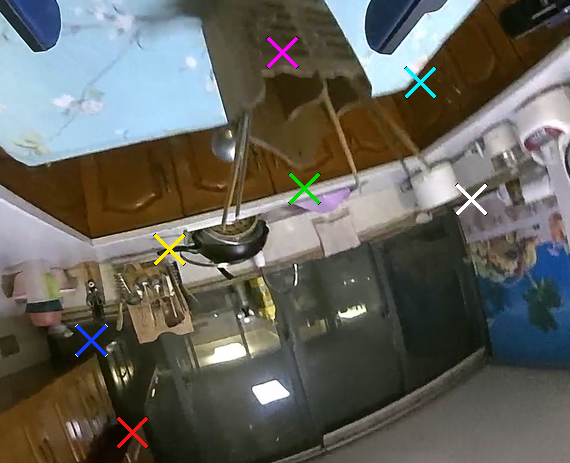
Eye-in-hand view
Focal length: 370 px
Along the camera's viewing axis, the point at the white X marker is 2.13 m out.
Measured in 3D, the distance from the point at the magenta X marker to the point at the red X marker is 1.82 m.
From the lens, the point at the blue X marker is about 1.72 m away.
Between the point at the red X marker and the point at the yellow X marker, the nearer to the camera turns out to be the point at the yellow X marker.
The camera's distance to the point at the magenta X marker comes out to 0.31 m.
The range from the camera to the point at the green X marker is 1.39 m.
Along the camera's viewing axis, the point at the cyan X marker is 1.38 m out.
